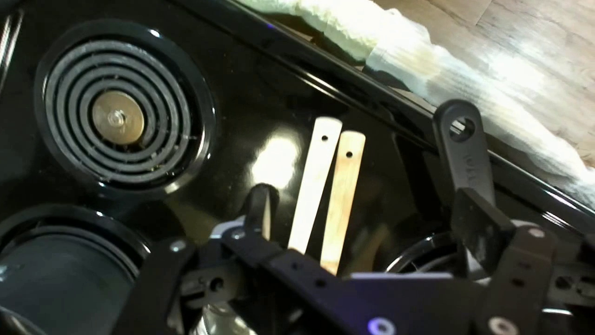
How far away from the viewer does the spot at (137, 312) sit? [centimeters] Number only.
8.0
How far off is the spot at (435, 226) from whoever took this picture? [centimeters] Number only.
37.0
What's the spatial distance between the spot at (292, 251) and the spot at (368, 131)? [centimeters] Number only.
26.2
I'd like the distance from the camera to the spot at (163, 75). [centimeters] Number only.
32.6
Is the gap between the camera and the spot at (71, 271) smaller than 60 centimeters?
Yes.
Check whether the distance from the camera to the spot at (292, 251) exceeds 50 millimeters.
Yes.
